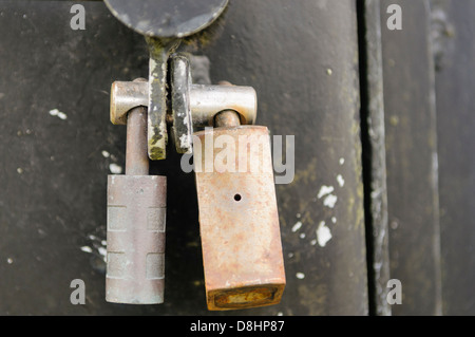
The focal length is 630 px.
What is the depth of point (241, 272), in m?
0.242
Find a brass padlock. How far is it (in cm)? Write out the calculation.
Position in the image: (230, 190)
Edges: (184, 57), (255, 306)
Apparent size = √((255 − 184)² + (306 − 57)²) = 259 px
Real size ≈ 10.2 cm
Distance from the camera = focal length × real size / apparent size = 630 × 10.2 / 259 = 24.8 cm
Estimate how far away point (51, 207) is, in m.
0.281
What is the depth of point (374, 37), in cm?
31.6
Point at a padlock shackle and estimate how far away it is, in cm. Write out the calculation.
Position in the image: (136, 143)
Edges: (136, 174), (137, 107)
Apparent size = √((137 − 136)² + (174 − 107)²) = 67 px
Real size ≈ 2.7 cm
Distance from the camera = focal length × real size / apparent size = 630 × 2.7 / 67 = 25.4 cm
